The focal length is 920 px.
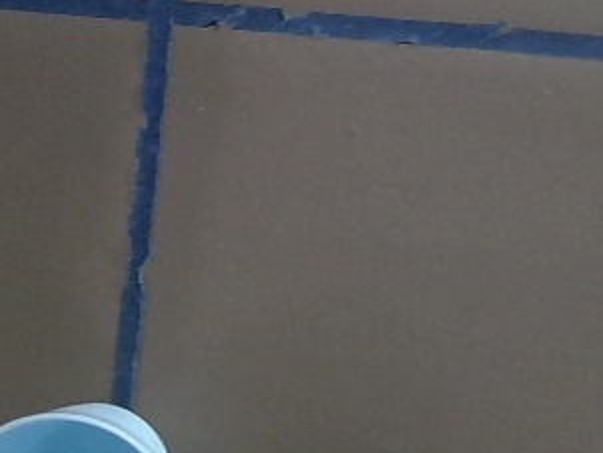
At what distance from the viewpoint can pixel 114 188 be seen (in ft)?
1.166

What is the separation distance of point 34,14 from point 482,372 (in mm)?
223

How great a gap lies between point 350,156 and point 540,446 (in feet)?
0.432

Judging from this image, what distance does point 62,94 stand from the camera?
355 millimetres

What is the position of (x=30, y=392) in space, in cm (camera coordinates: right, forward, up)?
(-10.5, 35.1, -6.5)

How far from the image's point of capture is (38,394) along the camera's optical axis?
0.351m

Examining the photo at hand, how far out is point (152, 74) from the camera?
0.358 meters

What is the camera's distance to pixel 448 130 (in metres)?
0.366

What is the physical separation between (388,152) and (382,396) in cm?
9.4

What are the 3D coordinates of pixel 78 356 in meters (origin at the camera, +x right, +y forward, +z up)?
(-0.086, 0.353, -0.051)

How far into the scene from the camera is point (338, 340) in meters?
0.361

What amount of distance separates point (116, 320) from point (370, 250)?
0.102 m

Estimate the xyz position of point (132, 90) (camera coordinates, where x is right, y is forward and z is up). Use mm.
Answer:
(-66, 357, 53)

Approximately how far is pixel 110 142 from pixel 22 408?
0.357 ft

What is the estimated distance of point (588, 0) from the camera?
1.221 feet

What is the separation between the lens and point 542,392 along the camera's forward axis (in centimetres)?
36.7

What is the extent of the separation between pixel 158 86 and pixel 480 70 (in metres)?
0.125

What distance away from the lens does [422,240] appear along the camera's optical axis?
0.365 m
